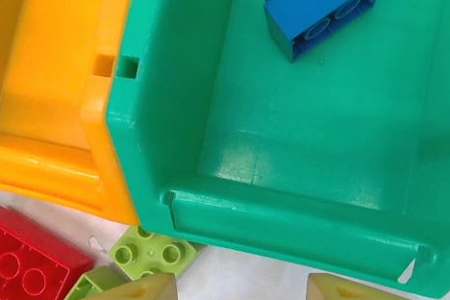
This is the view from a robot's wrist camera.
To stop the lime square brick at pixel (155, 251) from being pushed sideways into the long red brick at pixel (13, 255), which side of the lime square brick at pixel (155, 251) should a stopper go on, left or right, as the camera sees it?
Answer:
Left
If this photo were rotated 90 degrees counterclockwise, would the lime square brick at pixel (155, 251) be below or above the long red brick at pixel (13, 255)?
Answer:
Above
